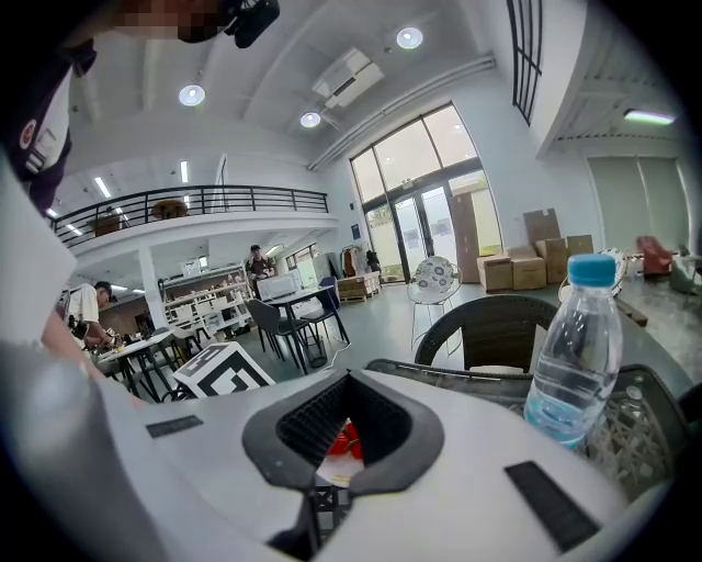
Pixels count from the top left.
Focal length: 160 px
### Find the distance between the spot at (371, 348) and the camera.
5.5ft.

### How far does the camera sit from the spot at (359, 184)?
14.8ft.

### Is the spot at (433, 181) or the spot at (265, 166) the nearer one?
The spot at (433, 181).

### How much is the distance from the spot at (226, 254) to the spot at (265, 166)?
9.6ft.

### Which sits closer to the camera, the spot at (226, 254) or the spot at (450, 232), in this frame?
The spot at (450, 232).

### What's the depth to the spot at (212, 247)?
11.5ft.

